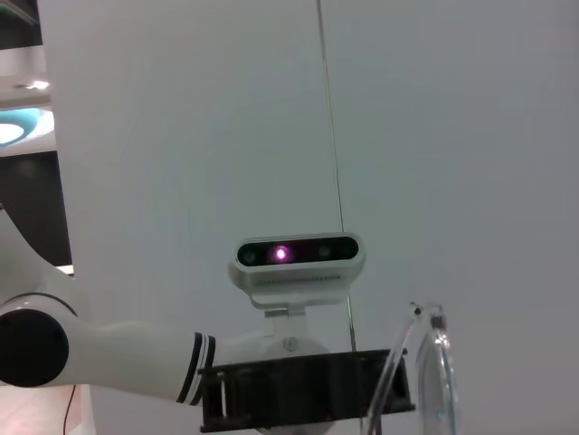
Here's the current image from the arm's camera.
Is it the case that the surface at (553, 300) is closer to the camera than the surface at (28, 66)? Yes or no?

yes

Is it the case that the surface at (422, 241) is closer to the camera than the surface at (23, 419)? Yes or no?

yes

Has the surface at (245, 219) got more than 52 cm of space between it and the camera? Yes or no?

yes

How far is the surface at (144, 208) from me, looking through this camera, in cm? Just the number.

79.9

